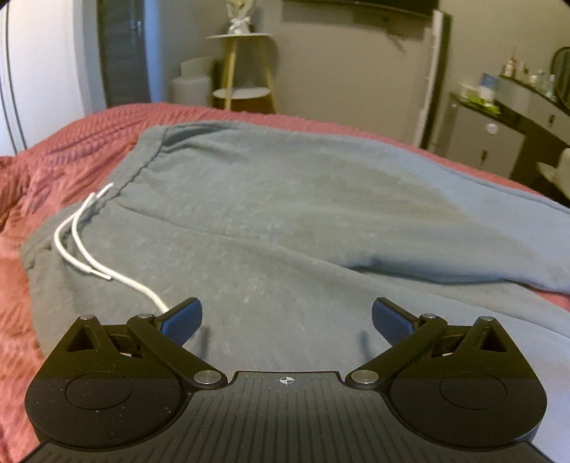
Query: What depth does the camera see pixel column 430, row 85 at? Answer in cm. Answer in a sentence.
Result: It's 111.4 centimeters away.
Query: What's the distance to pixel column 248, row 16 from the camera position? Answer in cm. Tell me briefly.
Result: 121.6 centimeters from the camera.
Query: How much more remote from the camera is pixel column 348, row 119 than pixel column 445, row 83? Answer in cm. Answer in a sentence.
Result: Pixel column 348, row 119 is 49.0 centimeters farther back.
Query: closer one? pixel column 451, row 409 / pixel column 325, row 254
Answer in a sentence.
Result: Pixel column 451, row 409 sits closer.
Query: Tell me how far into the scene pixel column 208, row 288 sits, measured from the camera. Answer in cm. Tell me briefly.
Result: Estimated at 20.3 centimeters.
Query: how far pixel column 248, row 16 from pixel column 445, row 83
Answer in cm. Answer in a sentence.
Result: The distance is about 126.8 centimeters.
